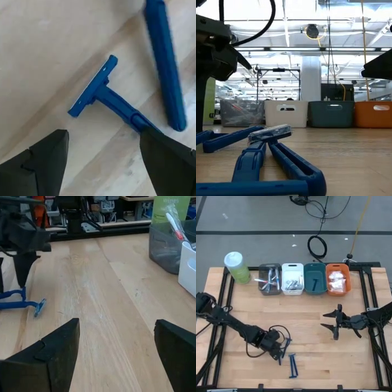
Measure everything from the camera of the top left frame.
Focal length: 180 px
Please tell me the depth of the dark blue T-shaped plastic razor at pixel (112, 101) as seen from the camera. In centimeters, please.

8.7 cm, roughly.

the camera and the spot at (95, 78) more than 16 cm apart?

No.

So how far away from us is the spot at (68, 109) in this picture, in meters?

Looks like 0.084 m.

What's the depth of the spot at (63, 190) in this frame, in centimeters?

Somewhere near 9.3 cm.

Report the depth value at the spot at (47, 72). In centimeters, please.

Approximately 7.7 cm.

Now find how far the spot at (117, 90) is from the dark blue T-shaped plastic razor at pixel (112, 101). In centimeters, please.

Around 0.6 cm.

